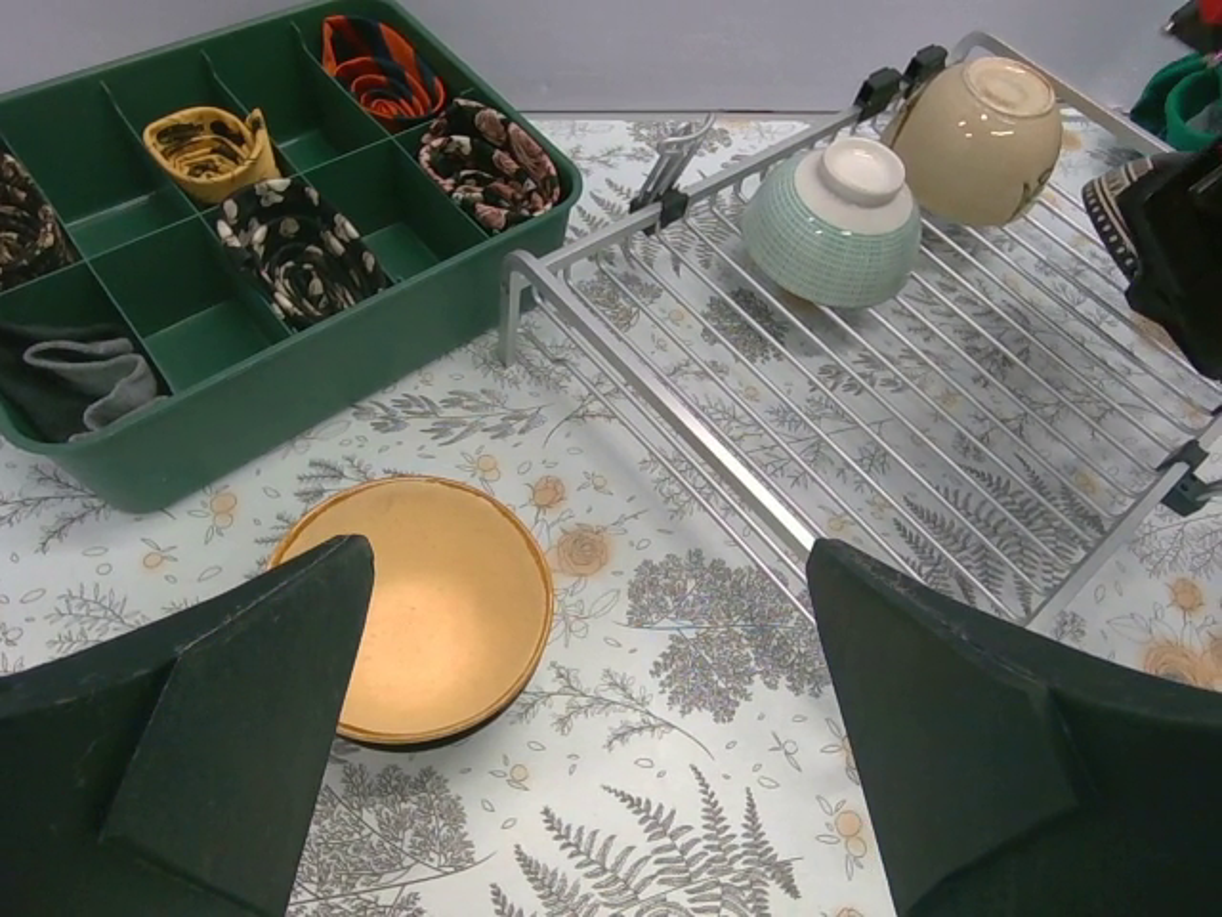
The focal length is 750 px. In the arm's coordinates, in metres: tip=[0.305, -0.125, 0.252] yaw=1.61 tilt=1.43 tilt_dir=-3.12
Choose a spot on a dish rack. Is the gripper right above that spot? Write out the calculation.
Dish rack: pixel (917, 383)
Spot straight below the gripper: (521, 766)
Offset right in the picture ≈ 0.241 m
Offset up in the picture ≈ 0.239 m
Picture right, in the arm's axes = (cos(yaw), sin(yaw)) = (cos(1.61), sin(1.61)) = (-0.039, 0.999)
Picture up, in the arm's axes = (-sin(yaw), cos(yaw)) = (-0.999, -0.039)
Move = offset right × picture right + offset up × picture up = 0.241 × (-0.039, 0.999) + 0.239 × (-0.999, -0.039) = (-0.248, 0.231) m
New position = tip + move = (0.305, -0.125) + (-0.248, 0.231) = (0.057, 0.106) m
Length of the move = √((-0.248)² + 0.231²) = 0.339 m
Lined up (within 0.02 m)? 0.339 ≥ 0.02, so no
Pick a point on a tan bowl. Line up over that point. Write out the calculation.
Tan bowl: pixel (409, 608)
Spot straight below the gripper: (521, 766)
Offset right in the picture ≈ -0.052 m
Offset up in the picture ≈ 0.045 m
Picture right, in the arm's axes = (cos(yaw), sin(yaw)) = (cos(1.61), sin(1.61)) = (-0.039, 0.999)
Picture up, in the arm's axes = (-sin(yaw), cos(yaw)) = (-0.999, -0.039)
Move = offset right × picture right + offset up × picture up = -0.052 × (-0.039, 0.999) + 0.045 × (-0.999, -0.039) = (-0.043, -0.054) m
New position = tip + move = (0.305, -0.125) + (-0.043, -0.054) = (0.262, -0.179) m
Length of the move = √((-0.043)² + (-0.054)²) = 0.069 m
Lined up to begin with (within 0.02 m)? 0.069 ≥ 0.02, so no
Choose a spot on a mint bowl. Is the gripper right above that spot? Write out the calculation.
Mint bowl: pixel (831, 220)
Spot straight below the gripper: (521, 766)
Offset right in the picture ≈ 0.153 m
Offset up in the picture ≈ 0.278 m
Picture right, in the arm's axes = (cos(yaw), sin(yaw)) = (cos(1.61), sin(1.61)) = (-0.039, 0.999)
Picture up, in the arm's axes = (-sin(yaw), cos(yaw)) = (-0.999, -0.039)
Move = offset right × picture right + offset up × picture up = 0.153 × (-0.039, 0.999) + 0.278 × (-0.999, -0.039) = (-0.284, 0.142) m
New position = tip + move = (0.305, -0.125) + (-0.284, 0.142) = (0.021, 0.017) m
Length of the move = √((-0.284)² + 0.142²) = 0.318 m
Lined up (within 0.02 m)? 0.318 ≥ 0.02, so no
